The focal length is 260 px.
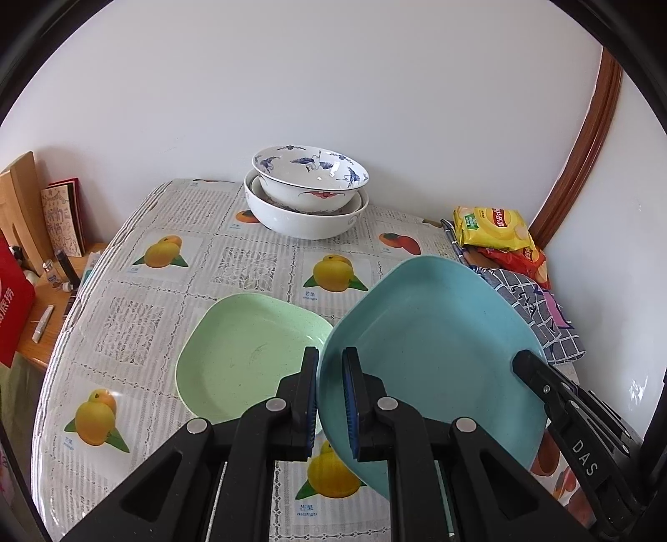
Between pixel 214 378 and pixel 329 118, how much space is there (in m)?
0.455

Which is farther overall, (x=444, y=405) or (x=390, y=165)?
(x=390, y=165)

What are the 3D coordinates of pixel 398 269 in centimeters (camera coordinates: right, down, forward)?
(3.9, -1.2, 14.2)

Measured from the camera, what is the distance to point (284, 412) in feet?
0.242

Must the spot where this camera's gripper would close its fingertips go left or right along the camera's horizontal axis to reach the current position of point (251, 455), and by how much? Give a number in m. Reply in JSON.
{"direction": "left", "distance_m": 0.020}

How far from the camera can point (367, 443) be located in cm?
6.5

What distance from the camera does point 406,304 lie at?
154 millimetres

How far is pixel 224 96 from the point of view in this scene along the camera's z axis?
1.122 ft

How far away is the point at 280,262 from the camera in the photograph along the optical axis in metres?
0.342

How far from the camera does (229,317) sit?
253 mm

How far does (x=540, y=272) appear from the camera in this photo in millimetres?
430

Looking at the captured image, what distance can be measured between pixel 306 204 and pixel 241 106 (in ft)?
0.854

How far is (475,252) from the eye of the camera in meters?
0.487

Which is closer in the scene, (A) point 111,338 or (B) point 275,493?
(B) point 275,493

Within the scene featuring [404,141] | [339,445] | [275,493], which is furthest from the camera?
[404,141]

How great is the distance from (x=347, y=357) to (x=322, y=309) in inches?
8.01

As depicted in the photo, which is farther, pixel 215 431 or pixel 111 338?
pixel 111 338

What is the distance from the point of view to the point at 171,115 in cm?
34.3

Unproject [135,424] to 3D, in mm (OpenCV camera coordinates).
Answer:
(-184, 127, 166)

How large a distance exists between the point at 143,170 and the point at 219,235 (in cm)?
31.0

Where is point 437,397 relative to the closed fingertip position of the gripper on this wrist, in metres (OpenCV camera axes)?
(0.066, 0.030, 0.006)

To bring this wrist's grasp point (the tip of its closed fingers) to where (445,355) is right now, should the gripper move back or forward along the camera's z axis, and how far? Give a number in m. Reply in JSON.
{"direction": "forward", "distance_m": 0.020}

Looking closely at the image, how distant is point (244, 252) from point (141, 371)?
20.9cm

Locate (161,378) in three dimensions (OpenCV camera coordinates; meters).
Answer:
(-0.167, 0.088, 0.205)

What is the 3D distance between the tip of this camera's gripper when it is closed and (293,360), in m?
0.128

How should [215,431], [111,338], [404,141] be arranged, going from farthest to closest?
[404,141] → [111,338] → [215,431]

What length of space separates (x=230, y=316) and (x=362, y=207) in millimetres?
237
